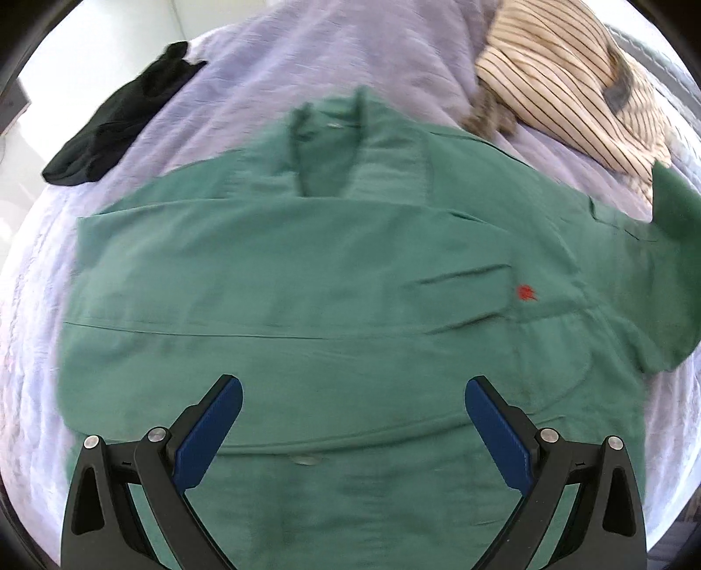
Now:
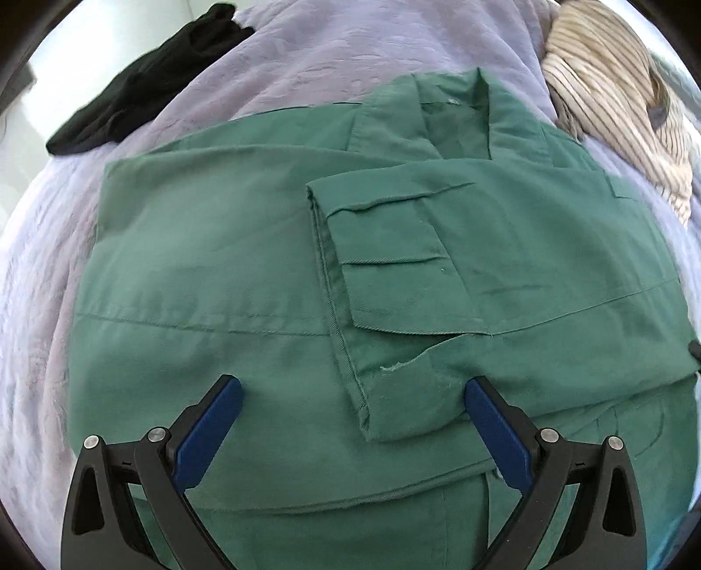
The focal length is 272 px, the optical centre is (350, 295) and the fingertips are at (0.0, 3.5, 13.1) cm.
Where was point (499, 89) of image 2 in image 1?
[378, 102]
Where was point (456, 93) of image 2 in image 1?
[340, 115]
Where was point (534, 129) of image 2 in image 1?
[411, 136]
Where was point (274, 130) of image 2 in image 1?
[177, 187]
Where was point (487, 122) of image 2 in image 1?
[360, 140]
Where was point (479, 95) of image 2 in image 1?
[360, 112]
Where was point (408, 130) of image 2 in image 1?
[275, 167]
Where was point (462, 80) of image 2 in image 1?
[346, 102]
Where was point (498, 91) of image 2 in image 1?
[375, 106]
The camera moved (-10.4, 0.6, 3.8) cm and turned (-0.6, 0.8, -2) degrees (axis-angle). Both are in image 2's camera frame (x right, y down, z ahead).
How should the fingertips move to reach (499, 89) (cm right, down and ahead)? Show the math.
In image 1: (378, 102)
Lens distortion: too large to triangulate
Depth by eye ≈ 16.1 cm
Right of the camera ≈ 13.4 cm
Down from the camera ≈ -18.4 cm
From the fingertips = (right, down, depth) − fingertips = (13.4, -18.4, 16.1) − (0.0, 3.5, 13.1) = (13.4, -21.9, 3.0) cm
Between the fingers? no
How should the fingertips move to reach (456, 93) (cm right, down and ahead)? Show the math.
In image 1: (340, 115)
Lens distortion: too large to triangulate
Depth by eye ≈ 17.8 cm
Right of the camera ≈ 9.5 cm
Down from the camera ≈ -18.0 cm
From the fingertips = (right, down, depth) − fingertips = (9.5, -18.0, 17.8) − (0.0, 3.5, 13.1) = (9.5, -21.5, 4.7) cm
Between the fingers? no
